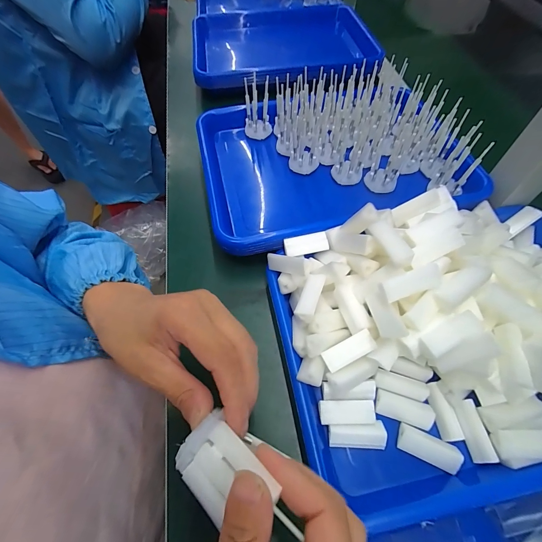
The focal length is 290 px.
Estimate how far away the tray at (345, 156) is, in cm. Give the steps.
Endpoints: (205, 184), (481, 122)
True span: about 36.9 cm
Span in pixels = sqrt((481 - 205)^2 + (184 - 122)^2) = 283 px
Distance = focal length * true span / span in pixels = 290 * 36.9 / 283 = 37.8 cm
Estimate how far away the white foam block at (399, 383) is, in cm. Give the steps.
Endpoints: (374, 376), (429, 394)
True span: about 5.1 cm
Span in pixels = sqrt((429 - 374)^2 + (394 - 376)^2) = 58 px
Distance = focal length * true span / span in pixels = 290 * 5.1 / 58 = 25.5 cm
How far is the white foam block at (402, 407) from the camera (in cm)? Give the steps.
Endpoints: (376, 400), (434, 420)
True span: about 5.4 cm
Span in pixels = sqrt((434 - 376)^2 + (420 - 400)^2) = 61 px
Distance = focal length * true span / span in pixels = 290 * 5.4 / 61 = 25.7 cm
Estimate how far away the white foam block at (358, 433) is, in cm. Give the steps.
Endpoints: (328, 435), (387, 435)
True span: about 4.9 cm
Span in pixels = 387 - 328 = 59 px
Distance = focal length * true span / span in pixels = 290 * 4.9 / 59 = 24.1 cm
